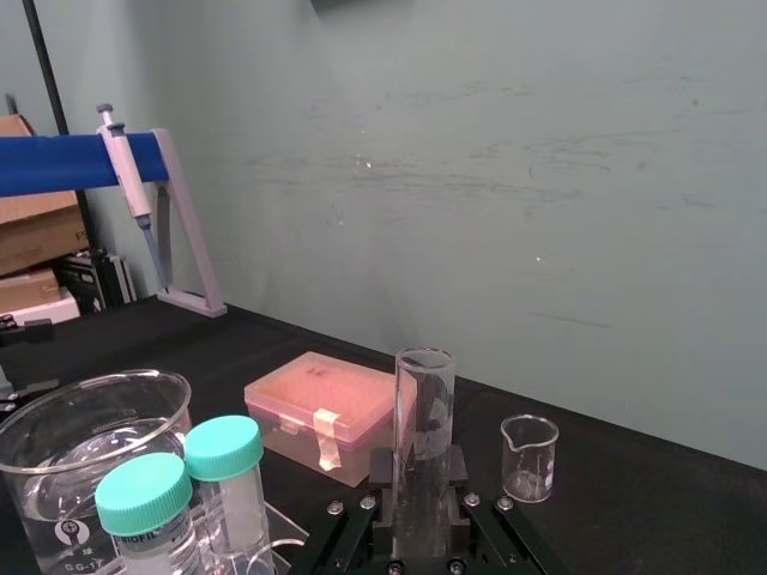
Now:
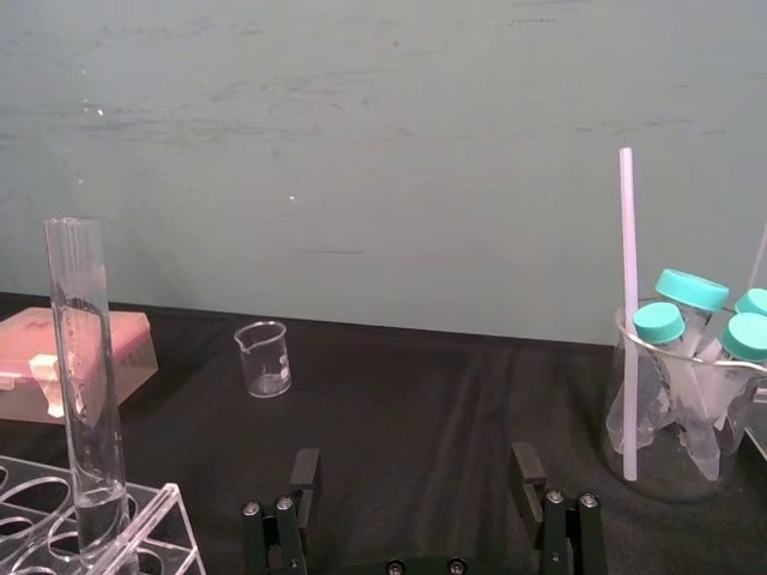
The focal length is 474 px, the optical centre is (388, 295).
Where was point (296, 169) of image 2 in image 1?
[548, 230]
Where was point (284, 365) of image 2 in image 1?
[550, 472]
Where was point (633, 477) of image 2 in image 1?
out of view
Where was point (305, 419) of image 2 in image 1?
[572, 546]
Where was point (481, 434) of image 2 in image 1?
out of view
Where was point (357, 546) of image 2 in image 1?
out of view
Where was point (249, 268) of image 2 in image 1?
[479, 323]
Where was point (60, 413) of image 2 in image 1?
[328, 468]
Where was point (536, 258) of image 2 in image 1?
out of view
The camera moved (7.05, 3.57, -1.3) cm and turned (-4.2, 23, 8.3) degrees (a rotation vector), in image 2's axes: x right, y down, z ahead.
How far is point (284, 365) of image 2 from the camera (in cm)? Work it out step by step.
In image 1: (550, 472)
Lens distortion: small
Without the rotation = (550, 472) rotated by (4.2, -23, -8.3) degrees = (372, 414)
Disparity in x = 372 - 284 = 88 px
Pixels from centre = 372 - 388 = -16 px
Depth = (focal length * move right - pixels from centre * move ahead) / disparity = (474 * 7.05 - (-16) * (-1.3)) / 88 = (3341.7 - 20.8) / 88 = 3320.9 / 88 = 37.7 cm
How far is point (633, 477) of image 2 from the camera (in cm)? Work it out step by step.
In image 1: out of view, so can't triangulate
Depth ≈ 27.7 cm
